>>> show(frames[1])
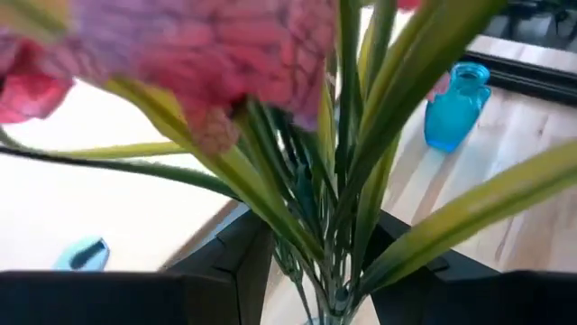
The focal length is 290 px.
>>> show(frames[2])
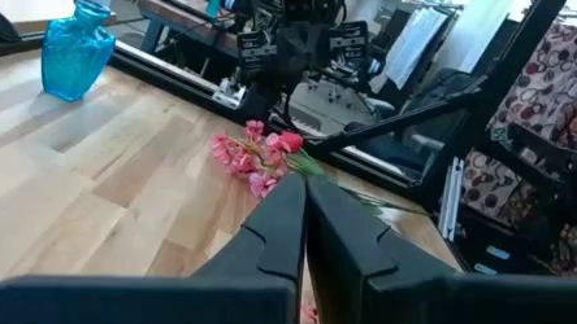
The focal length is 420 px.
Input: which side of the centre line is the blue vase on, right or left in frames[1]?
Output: Right
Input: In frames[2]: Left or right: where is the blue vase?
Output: Left
